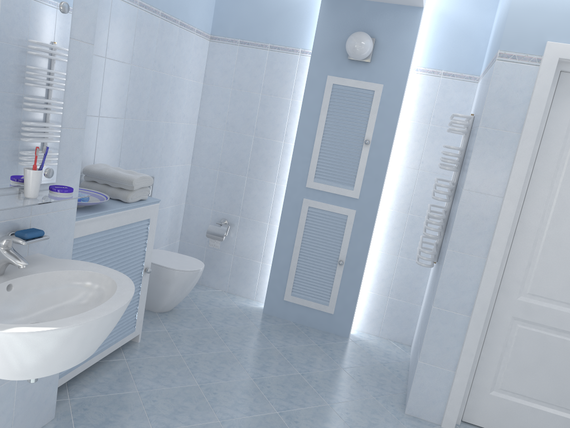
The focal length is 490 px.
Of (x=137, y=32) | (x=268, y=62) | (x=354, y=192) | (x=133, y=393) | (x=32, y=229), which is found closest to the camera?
(x=32, y=229)

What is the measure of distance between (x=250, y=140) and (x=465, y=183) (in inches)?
73.8

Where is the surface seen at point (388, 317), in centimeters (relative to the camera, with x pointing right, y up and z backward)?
(80, -80, -383)

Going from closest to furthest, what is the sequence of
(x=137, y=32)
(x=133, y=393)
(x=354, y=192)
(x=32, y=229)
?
1. (x=32, y=229)
2. (x=133, y=393)
3. (x=137, y=32)
4. (x=354, y=192)

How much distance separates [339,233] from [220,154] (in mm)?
1189

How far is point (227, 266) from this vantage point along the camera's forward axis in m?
4.16

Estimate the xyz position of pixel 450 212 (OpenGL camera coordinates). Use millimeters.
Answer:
(1042, 12, -3117)

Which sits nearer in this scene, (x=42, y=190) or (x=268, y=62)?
(x=42, y=190)

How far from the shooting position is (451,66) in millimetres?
3465

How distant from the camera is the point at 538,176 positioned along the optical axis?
2.60 metres

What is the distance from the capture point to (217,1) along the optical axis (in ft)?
12.7

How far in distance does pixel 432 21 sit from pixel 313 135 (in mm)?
1144

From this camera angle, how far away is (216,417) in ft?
8.21

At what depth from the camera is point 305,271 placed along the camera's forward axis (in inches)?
148

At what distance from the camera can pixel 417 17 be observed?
10.8 ft

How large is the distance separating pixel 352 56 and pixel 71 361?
258 centimetres

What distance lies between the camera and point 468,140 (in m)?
3.03

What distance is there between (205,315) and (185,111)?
1.57 metres

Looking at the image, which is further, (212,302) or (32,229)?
(212,302)

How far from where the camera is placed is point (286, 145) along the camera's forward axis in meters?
3.88

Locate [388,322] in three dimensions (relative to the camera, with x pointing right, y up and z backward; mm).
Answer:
(803, -846, -3839)

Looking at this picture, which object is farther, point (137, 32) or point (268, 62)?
point (268, 62)

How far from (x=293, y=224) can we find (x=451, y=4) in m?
1.90
